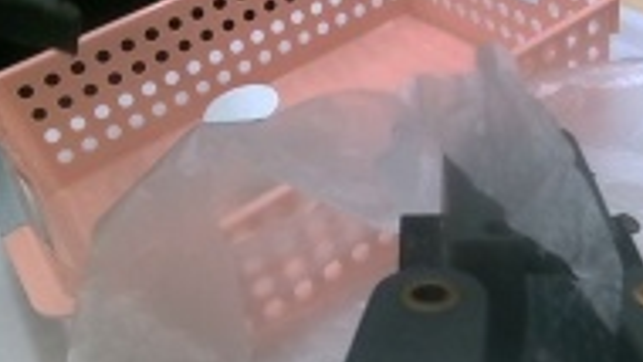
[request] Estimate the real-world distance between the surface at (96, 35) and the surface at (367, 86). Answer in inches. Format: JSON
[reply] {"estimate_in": 6.5}
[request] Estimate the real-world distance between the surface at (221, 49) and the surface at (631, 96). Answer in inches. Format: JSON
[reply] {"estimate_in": 10.4}
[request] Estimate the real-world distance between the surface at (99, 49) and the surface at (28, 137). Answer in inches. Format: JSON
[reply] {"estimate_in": 2.5}
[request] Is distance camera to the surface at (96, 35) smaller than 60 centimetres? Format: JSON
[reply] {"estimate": true}
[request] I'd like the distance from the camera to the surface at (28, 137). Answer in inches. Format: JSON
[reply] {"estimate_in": 17.4}
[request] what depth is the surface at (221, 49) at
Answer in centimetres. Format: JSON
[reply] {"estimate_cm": 48.2}
